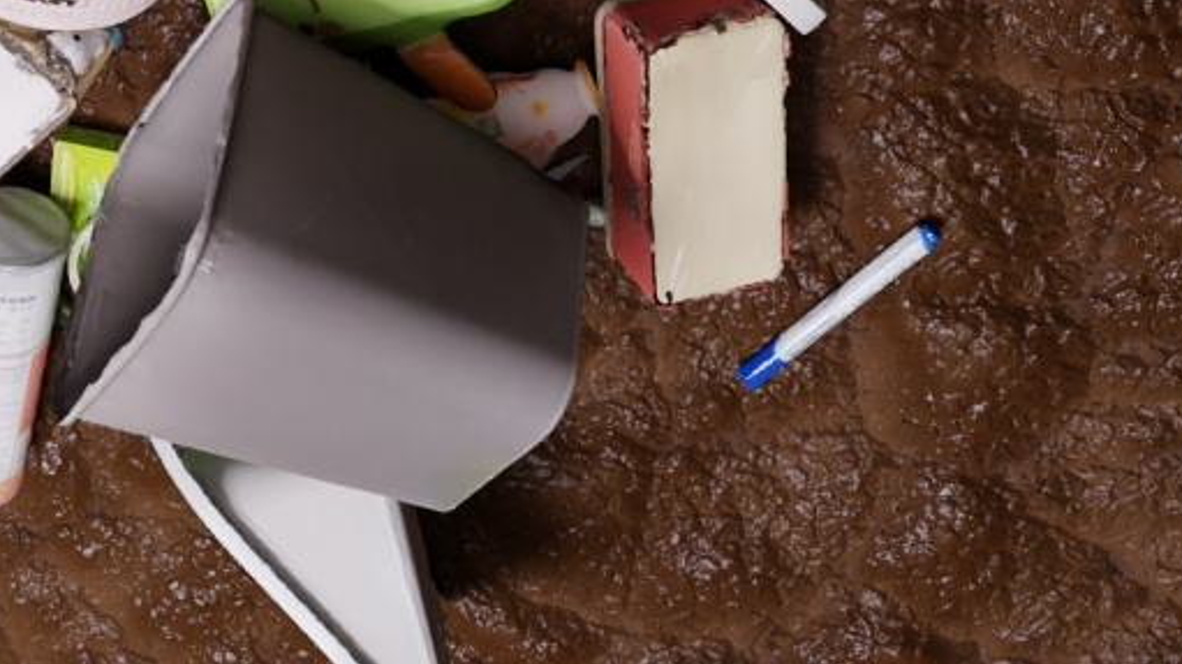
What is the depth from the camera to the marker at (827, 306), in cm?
122.7
